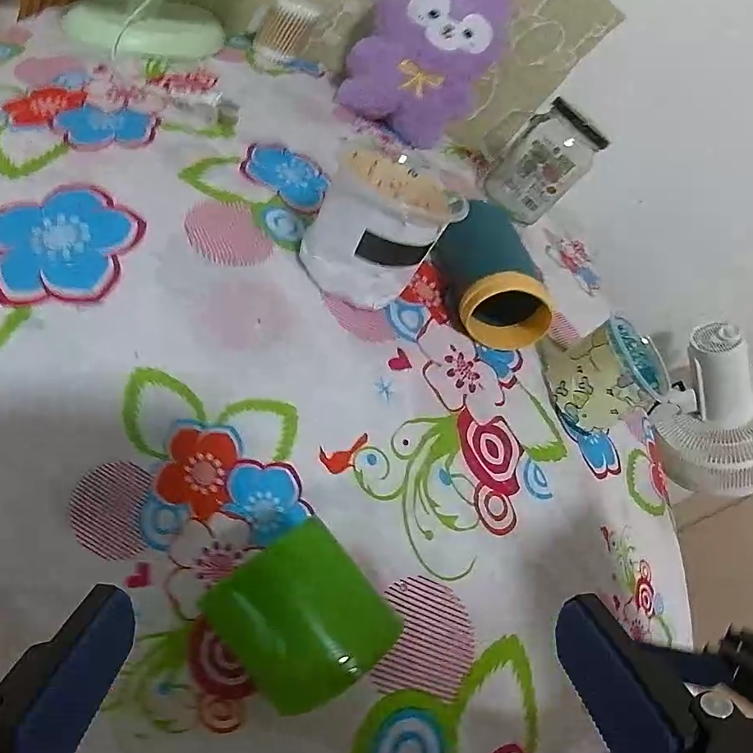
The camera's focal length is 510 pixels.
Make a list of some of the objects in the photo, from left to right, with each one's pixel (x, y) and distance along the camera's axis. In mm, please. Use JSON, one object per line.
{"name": "teal and yellow cup", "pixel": [300, 617], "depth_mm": 135}
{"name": "white plastic container", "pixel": [382, 213], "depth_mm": 226}
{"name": "teal and yellow cup", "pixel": [498, 291], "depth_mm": 286}
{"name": "clear glass jar", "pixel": [558, 147], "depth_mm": 410}
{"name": "teal and yellow cup", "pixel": [615, 370], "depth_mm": 295}

